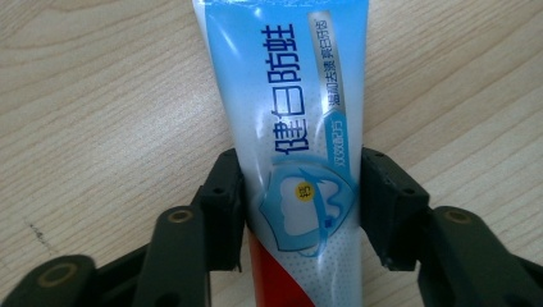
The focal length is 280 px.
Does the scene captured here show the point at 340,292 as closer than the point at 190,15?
Yes

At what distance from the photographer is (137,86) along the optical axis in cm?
10.5

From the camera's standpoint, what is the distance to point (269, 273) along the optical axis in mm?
76

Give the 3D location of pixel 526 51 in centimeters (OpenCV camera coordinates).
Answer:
(9.3, -3.7, 10.1)

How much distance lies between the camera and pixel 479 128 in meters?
0.10

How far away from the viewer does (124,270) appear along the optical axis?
62 millimetres

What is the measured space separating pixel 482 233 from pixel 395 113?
0.06m

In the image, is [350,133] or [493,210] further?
[493,210]

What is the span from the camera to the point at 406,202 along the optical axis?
0.07 meters

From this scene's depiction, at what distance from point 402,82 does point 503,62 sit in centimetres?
3.7

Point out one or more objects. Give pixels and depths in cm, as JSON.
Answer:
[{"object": "toothpaste tube", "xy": [288, 115], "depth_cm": 7.4}]

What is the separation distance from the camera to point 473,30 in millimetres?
100

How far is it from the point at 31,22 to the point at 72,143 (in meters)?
0.05

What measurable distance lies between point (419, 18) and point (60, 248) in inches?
6.62

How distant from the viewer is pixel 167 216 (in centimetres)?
6.7

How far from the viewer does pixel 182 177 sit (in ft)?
0.36

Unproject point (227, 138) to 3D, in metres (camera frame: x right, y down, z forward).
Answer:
(-0.017, -0.006, 0.107)
